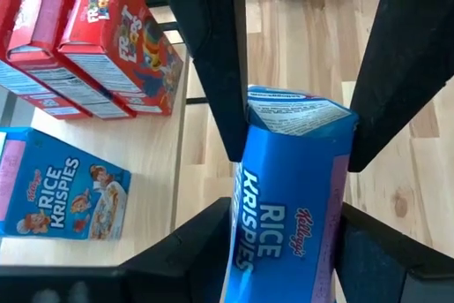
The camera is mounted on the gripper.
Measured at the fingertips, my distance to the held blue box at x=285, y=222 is 2.9 cm.
